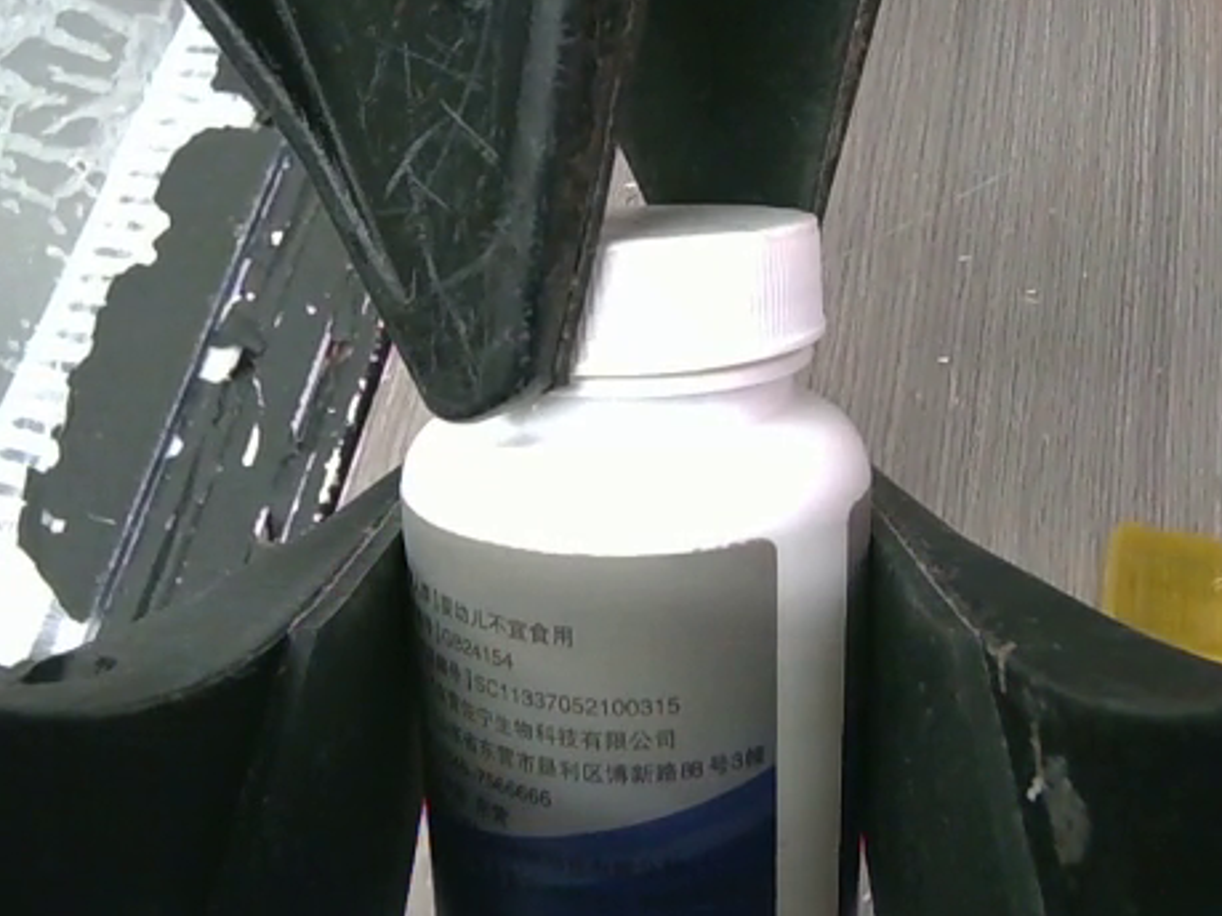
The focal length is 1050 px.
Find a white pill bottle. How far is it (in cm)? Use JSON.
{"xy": [632, 690], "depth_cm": 9.3}
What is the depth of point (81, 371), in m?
0.35
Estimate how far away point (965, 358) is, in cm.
31.0
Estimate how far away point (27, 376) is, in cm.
35.4
